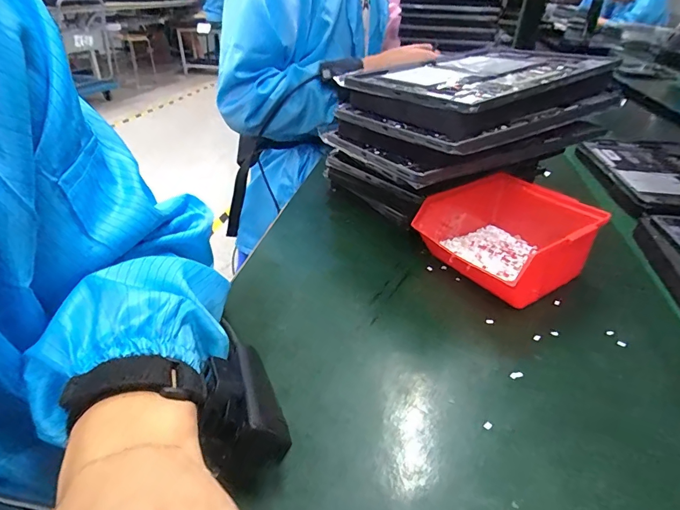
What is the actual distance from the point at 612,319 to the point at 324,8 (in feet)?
1.995

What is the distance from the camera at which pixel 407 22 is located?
1128 millimetres

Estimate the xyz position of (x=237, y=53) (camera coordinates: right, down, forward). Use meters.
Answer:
(-0.158, -0.310, 0.642)

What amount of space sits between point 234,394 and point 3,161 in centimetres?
15.5

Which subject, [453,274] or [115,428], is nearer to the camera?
[115,428]

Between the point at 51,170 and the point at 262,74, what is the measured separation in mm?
526

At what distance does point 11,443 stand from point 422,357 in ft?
0.891

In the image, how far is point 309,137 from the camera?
80.4 centimetres

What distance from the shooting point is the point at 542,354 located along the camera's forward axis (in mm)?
320

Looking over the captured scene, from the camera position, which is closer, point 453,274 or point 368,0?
point 453,274

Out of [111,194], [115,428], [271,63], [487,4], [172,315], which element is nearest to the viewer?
[115,428]

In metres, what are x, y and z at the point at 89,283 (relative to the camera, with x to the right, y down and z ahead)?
(-0.147, 0.017, 0.245)

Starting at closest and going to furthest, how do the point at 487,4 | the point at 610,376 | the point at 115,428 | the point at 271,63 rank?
the point at 115,428 < the point at 610,376 < the point at 271,63 < the point at 487,4

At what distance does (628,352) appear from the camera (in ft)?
1.054

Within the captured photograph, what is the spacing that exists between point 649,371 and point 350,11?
694 mm

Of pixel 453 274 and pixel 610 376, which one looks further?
pixel 453 274

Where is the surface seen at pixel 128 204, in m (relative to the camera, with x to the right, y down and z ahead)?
(-0.140, -0.033, 0.277)

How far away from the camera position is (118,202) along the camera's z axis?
273 mm

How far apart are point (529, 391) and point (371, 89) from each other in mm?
302

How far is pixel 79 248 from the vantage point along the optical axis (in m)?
0.245

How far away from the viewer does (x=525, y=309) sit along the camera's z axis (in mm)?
365

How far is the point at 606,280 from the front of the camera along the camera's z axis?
1.312ft

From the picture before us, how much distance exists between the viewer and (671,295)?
38.5cm
